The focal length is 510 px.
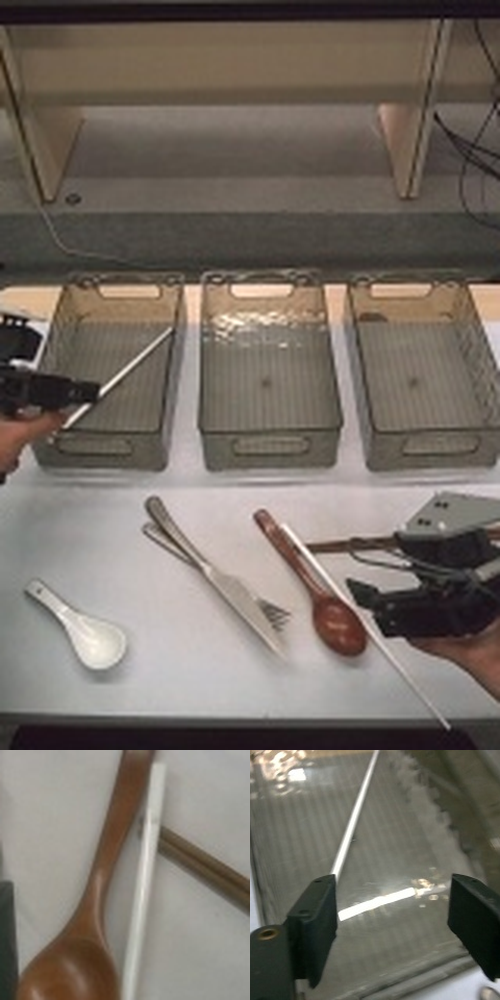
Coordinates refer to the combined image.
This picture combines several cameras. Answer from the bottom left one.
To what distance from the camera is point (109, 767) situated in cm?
24.5

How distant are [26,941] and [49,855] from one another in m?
0.041

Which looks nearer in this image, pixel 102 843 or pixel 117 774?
pixel 102 843

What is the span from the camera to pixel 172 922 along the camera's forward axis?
205 millimetres

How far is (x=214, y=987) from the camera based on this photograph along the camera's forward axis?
19.2 centimetres

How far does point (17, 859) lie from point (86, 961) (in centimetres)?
6.5

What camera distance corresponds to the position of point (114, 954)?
0.200m

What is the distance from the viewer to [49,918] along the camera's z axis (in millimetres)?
208

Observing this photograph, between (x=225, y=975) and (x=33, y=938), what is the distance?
0.078 metres

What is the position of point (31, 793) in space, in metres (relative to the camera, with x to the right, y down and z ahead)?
(-0.045, -0.039, 0.239)

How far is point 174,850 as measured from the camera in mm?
219

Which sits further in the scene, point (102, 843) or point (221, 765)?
point (221, 765)

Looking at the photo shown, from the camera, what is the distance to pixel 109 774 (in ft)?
0.796

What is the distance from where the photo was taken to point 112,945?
0.662 feet

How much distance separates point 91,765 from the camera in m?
0.246

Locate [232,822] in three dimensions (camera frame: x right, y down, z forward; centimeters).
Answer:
(4.8, -2.3, 22.7)

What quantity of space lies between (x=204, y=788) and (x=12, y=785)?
9.1cm

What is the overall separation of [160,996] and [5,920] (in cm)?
11.1

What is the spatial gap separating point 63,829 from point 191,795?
61 mm

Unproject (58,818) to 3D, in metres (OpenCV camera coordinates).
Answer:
(-0.030, -0.026, 0.232)
